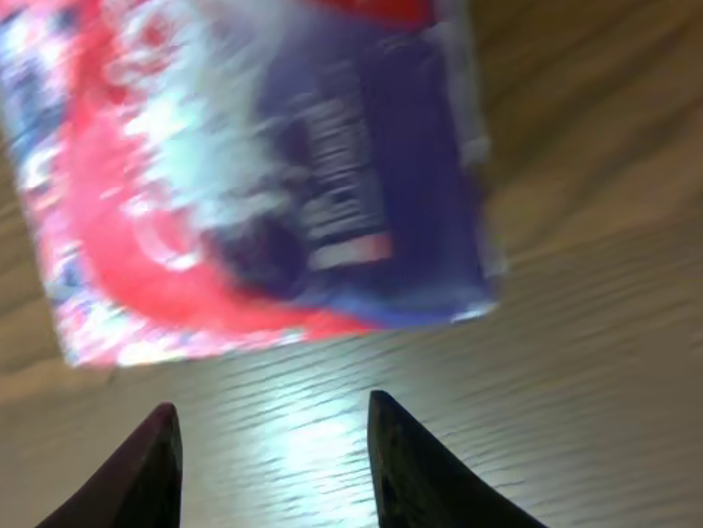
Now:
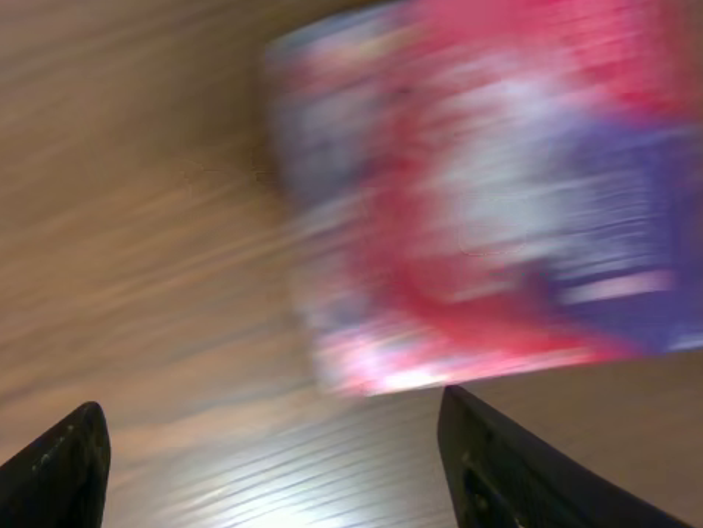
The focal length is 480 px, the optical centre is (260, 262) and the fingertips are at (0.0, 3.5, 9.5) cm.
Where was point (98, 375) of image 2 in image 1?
out of view
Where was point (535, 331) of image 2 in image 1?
[249, 308]
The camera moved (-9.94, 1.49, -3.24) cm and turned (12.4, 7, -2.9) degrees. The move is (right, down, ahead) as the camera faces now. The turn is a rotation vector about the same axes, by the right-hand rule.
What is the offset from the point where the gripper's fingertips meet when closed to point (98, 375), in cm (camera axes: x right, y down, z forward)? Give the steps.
Match in image 1: out of view, so can't triangulate
Depth ≈ 22.0 cm
Right of the camera = (x - centre x) * depth / focal length = (98 - 260) * 22.0 / 480 = -7.4 cm
Down from the camera = (y - centre y) * depth / focal length = (375 - 262) * 22.0 / 480 = 5.2 cm
From the fingertips = (right, down, depth) - fingertips = (-7.4, 5.2, 22.0) - (0.0, 3.5, 9.5) = (-7.4, 1.7, 12.5) cm
Between the fingers? no
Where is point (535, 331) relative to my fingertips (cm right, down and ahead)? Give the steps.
Match in image 1: (249, 308)
Lens distortion: small
Corrected for the turn = (249, 308) rotated by (-12.4, -7, 2.9) degrees = (183, 416)
Disparity in x = 183 - 535 = -352 px
Pixels from centre = 183 - 260 = -77 px
Depth = (focal length * move right - pixels from centre * move ahead) / disparity = (480 * (-9.94) - (-77) * (-3.24)) / (-352) = (-4771.2 - 249.48) / (-352) = -5020.68 / (-352) = 14.3 cm
Right of the camera = (x - centre x) * depth / focal length = (535 - 260) * 14.3 / 480 = 8.2 cm
Down from the camera = (y - centre y) * depth / focal length = (331 - 262) * 14.3 / 480 = 2.1 cm
From the fingertips = (right, down, depth) - fingertips = (8.2, 2.1, 14.3) - (0.0, 3.5, 9.5) = (8.2, -1.4, 4.8) cm
Between the fingers? no
